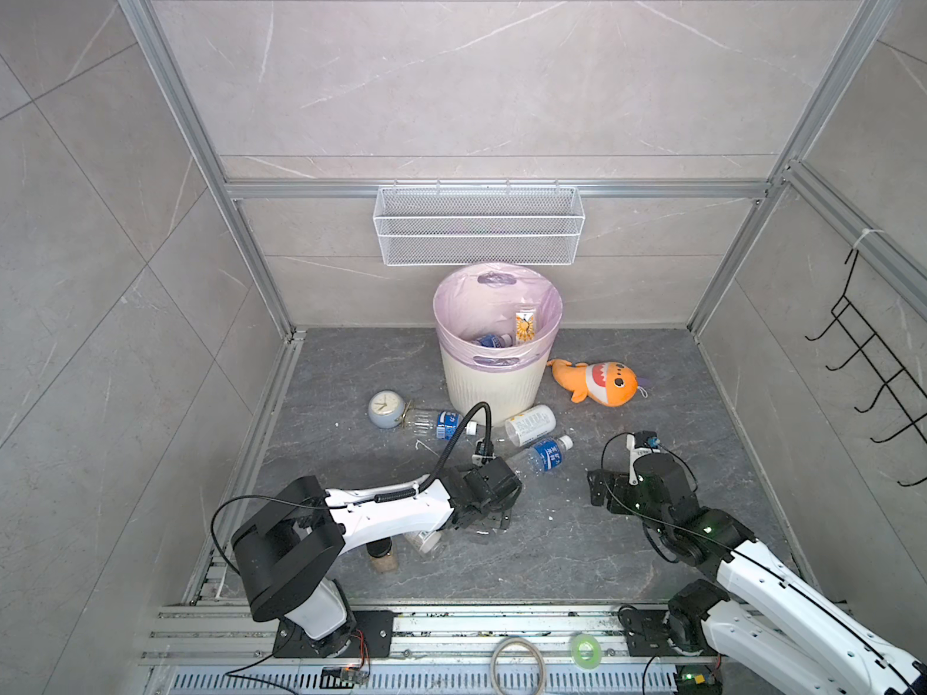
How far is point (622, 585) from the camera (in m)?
0.808
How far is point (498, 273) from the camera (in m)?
0.957
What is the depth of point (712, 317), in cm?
120.8
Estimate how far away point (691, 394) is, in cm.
109.5
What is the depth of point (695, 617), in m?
0.642
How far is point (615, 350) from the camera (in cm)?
118.2
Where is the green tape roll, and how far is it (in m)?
(575, 643), 0.744 m
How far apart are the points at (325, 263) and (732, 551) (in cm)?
101.8
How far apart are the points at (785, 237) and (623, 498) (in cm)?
68.3
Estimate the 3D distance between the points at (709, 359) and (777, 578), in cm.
82.6
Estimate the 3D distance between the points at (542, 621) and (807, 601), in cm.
42.8
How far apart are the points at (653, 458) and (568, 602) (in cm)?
34.8
